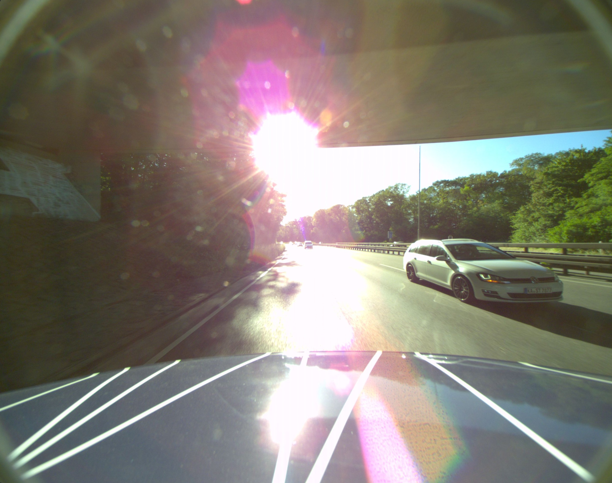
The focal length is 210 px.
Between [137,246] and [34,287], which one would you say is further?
[137,246]

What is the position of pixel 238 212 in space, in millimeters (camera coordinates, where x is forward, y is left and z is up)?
(26722, 8555, 3926)

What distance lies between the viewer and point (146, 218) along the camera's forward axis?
16740 millimetres

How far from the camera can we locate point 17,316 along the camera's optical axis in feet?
15.1

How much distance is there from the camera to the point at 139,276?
27.9 ft

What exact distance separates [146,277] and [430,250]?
1164 cm

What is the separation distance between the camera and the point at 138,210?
46.9 ft

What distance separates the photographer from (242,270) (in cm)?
1198

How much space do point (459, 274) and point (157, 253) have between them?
508 inches

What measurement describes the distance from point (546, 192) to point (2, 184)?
56.8 m

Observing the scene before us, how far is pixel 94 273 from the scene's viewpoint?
7.08 metres

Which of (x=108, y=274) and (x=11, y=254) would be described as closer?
(x=11, y=254)

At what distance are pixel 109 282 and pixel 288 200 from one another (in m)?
38.3

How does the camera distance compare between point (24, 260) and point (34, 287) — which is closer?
point (34, 287)

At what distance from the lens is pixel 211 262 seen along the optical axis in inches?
500

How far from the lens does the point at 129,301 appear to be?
6592mm

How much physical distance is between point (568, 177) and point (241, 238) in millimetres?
48772

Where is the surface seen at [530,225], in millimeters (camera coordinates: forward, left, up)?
(40953, -42552, 3518)

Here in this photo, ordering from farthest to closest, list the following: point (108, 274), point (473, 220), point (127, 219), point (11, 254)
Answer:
point (473, 220) → point (127, 219) → point (108, 274) → point (11, 254)

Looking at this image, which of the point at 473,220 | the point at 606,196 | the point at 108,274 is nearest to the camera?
the point at 108,274

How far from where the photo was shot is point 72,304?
564 centimetres

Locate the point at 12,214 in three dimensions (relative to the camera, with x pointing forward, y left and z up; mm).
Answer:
(7749, 10633, 1063)

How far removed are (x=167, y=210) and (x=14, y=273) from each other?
883 cm
